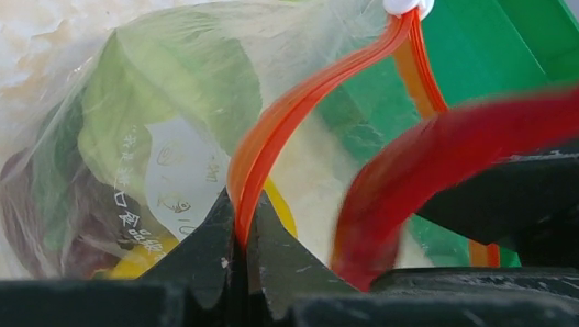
Query: How far away from the viewer does the zipper near <287, 122> sit? Measure in millimeters.
Result: 117mm
Query: Along the viewing direction, how far away is the point at <552, 67>? Measure in millimeters.
Result: 639mm
